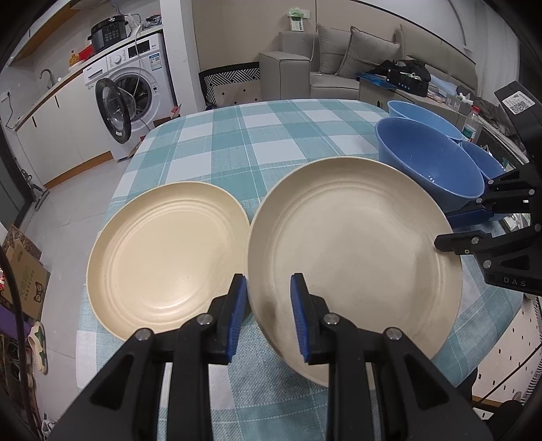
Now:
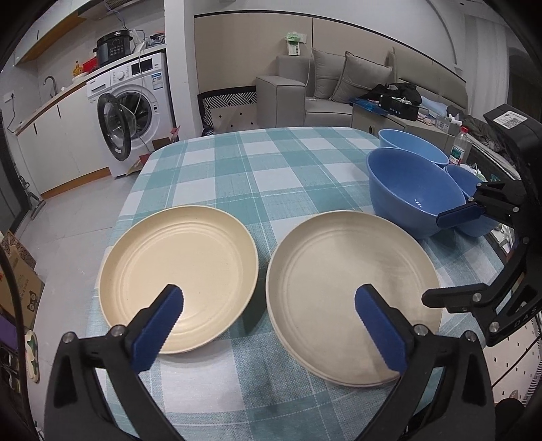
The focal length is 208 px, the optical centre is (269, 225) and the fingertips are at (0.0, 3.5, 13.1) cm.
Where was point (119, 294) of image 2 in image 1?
[108, 280]
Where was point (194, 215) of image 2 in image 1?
[187, 191]
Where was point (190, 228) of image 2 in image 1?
[182, 206]
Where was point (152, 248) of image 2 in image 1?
[142, 229]
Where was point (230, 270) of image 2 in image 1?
[222, 251]
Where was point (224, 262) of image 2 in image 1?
[216, 242]
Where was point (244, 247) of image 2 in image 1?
[238, 223]
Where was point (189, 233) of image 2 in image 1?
[181, 211]
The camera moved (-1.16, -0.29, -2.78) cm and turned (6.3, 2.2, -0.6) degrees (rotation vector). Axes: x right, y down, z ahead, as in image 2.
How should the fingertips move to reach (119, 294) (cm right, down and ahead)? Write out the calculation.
Same point in image 1: (108, 280)
Lens distortion: too large to triangulate
Depth ≈ 19.2 cm
Right of the camera ≈ -18.0 cm
Down from the camera ≈ 8.2 cm
From the fingertips = (right, down, depth) − fingertips = (-18.0, 8.2, 19.2) − (0.0, 3.5, 13.1) = (-18.0, 4.7, 6.1) cm
Between the fingers? no
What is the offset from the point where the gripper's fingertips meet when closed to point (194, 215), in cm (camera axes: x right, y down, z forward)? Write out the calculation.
Same point in image 1: (187, 191)
Lens distortion: too large to triangulate
Depth ≈ 27.7 cm
Right of the camera ≈ -10.5 cm
Down from the camera ≈ -1.4 cm
From the fingertips = (right, down, depth) − fingertips = (-10.5, -1.4, 27.7) − (0.0, 3.5, 13.1) = (-10.5, -4.9, 14.6) cm
Between the fingers? no
